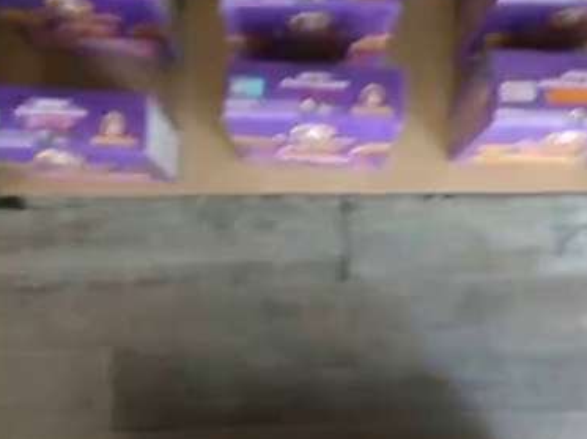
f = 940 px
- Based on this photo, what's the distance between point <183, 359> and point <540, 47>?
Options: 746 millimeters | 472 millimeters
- 472 millimeters
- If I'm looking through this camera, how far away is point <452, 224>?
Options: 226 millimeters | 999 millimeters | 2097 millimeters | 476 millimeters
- 999 millimeters
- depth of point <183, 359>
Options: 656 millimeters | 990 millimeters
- 990 millimeters
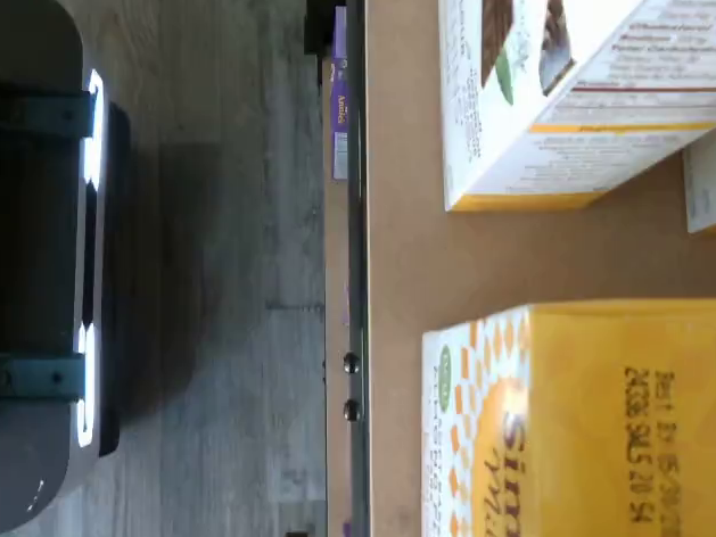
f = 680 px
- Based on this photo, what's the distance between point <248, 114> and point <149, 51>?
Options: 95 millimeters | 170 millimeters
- 170 millimeters
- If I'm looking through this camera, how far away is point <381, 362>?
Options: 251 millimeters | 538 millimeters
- 251 millimeters
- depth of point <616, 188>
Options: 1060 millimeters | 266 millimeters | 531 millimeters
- 266 millimeters
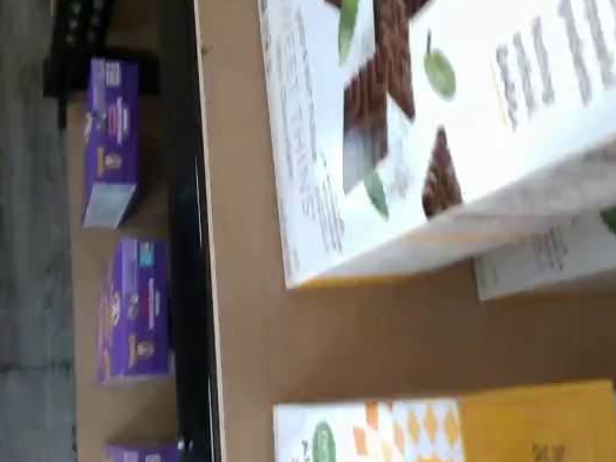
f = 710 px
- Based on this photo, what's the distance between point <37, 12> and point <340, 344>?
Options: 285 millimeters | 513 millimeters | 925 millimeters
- 925 millimeters
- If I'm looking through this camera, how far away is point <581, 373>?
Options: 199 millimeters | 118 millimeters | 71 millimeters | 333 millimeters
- 333 millimeters
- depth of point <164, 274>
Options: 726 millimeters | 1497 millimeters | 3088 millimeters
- 726 millimeters
